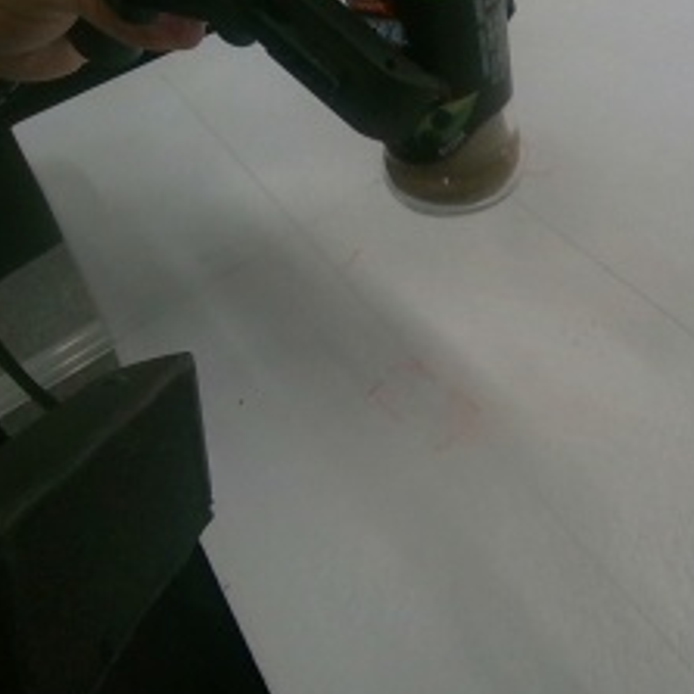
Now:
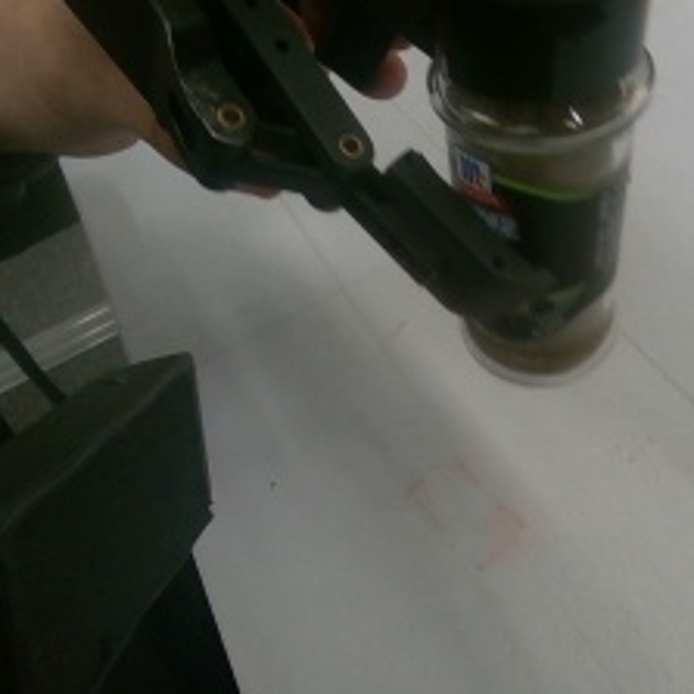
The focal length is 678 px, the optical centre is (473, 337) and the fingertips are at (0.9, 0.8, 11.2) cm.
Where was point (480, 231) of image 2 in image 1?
[372, 39]
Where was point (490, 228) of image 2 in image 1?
[381, 37]
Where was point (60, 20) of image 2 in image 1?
out of view
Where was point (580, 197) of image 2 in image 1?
out of view
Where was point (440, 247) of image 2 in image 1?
[337, 57]
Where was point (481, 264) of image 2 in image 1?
[374, 65]
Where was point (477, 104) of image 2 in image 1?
out of view
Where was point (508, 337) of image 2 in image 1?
[419, 162]
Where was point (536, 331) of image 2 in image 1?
[442, 149]
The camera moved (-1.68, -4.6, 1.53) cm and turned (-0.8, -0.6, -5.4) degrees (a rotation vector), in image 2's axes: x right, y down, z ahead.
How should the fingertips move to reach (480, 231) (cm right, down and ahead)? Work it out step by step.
In image 1: (372, 39)
Lens distortion: small
Without the rotation = (372, 39) rotated by (0.8, 0.6, 5.4) degrees = (408, 20)
Disparity in y = 20 - 231 = -211 px
Pixels from centre = 20 - 337 = -317 px
Depth = (focal length * move down - pixels from centre * move ahead) / disparity = (678 * (-4.6) - (-317) * 1.53) / (-211) = (-3118.8 - (-485.01)) / (-211) = -2633.79 / (-211) = 12.5 cm
Right of the camera = (x - centre x) * depth / focal length = (480 - 473) * 12.5 / 678 = 0.1 cm
Down from the camera = (y - centre y) * depth / focal length = (231 - 337) * 12.5 / 678 = -2.0 cm
From the fingertips = (right, down, depth) - fingertips = (0.1, -2.0, 12.5) - (0.9, 0.8, 11.2) = (-0.8, -2.8, 1.3) cm
Between the fingers? no
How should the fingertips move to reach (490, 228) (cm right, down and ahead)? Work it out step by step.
In image 1: (381, 37)
Lens distortion: small
Without the rotation = (381, 37) rotated by (0.8, 0.6, 5.4) degrees = (417, 19)
Disparity in y = 19 - 228 = -209 px
Pixels from centre = 19 - 337 = -318 px
Depth = (focal length * move down - pixels from centre * move ahead) / disparity = (678 * (-4.6) - (-318) * 1.53) / (-209) = (-3118.8 - (-486.54)) / (-209) = -2632.26 / (-209) = 12.6 cm
Right of the camera = (x - centre x) * depth / focal length = (490 - 473) * 12.6 / 678 = 0.3 cm
Down from the camera = (y - centre y) * depth / focal length = (228 - 337) * 12.6 / 678 = -2.0 cm
From the fingertips = (right, down, depth) - fingertips = (0.3, -2.0, 12.6) - (0.9, 0.8, 11.2) = (-0.6, -2.8, 1.4) cm
Between the fingers? no
